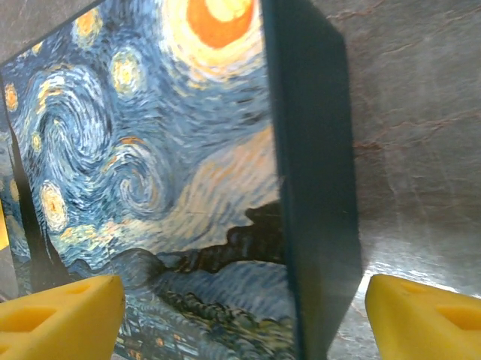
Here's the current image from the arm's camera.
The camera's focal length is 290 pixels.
Question: What is the separation between the fingertips and the painted box @ column 139, row 189?
Answer: Distance is 1.8 inches.

